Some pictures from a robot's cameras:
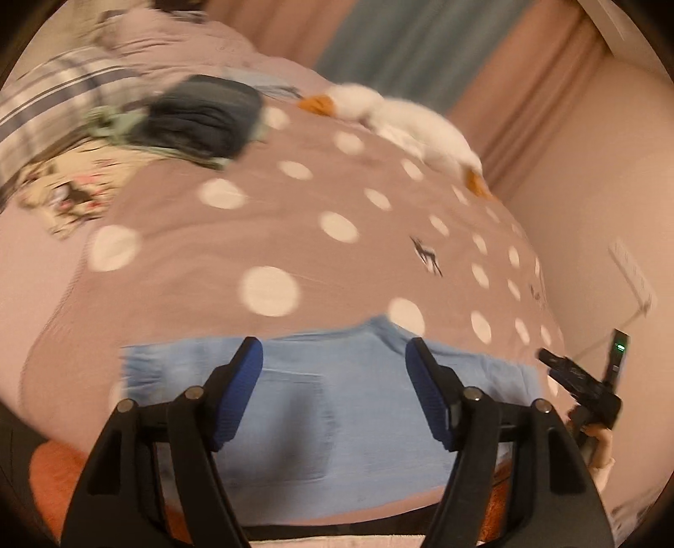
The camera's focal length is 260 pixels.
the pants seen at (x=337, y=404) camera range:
224 millimetres
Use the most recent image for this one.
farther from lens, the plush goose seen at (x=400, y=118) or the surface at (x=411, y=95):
the surface at (x=411, y=95)
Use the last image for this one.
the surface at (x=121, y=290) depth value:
195 millimetres
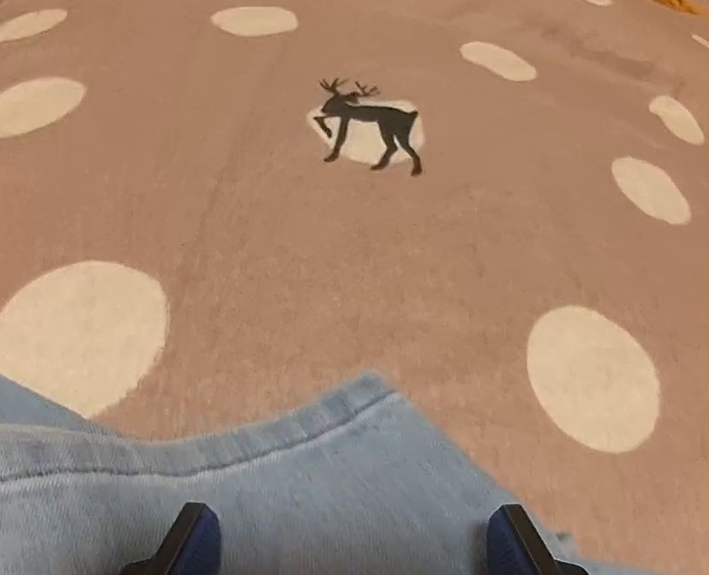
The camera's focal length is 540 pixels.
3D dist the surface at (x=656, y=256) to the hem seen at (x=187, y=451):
264 millimetres
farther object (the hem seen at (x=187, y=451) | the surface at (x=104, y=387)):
the surface at (x=104, y=387)
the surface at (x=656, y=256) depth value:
272 millimetres
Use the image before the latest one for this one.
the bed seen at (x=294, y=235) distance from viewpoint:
368 millimetres
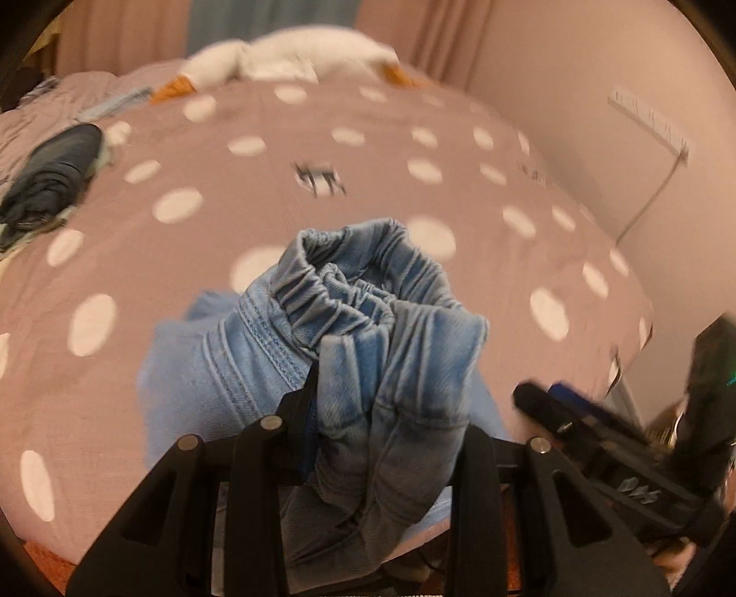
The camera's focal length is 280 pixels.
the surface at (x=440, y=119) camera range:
606 millimetres
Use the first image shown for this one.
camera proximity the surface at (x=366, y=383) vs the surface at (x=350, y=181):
the surface at (x=366, y=383)
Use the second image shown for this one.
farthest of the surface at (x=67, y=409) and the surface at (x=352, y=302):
the surface at (x=352, y=302)
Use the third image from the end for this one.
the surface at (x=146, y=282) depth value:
216 millimetres
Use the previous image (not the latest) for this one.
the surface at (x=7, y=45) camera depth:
330 millimetres
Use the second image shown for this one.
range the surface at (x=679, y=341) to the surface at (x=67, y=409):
259 millimetres
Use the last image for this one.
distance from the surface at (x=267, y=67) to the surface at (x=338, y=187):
576 millimetres
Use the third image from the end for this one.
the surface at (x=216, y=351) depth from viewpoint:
175 millimetres
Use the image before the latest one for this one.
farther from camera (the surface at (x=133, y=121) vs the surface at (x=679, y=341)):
the surface at (x=133, y=121)
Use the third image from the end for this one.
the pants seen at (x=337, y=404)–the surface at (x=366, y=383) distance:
50 millimetres
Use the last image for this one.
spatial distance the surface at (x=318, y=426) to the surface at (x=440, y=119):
756 millimetres
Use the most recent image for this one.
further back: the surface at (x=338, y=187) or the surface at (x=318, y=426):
the surface at (x=338, y=187)
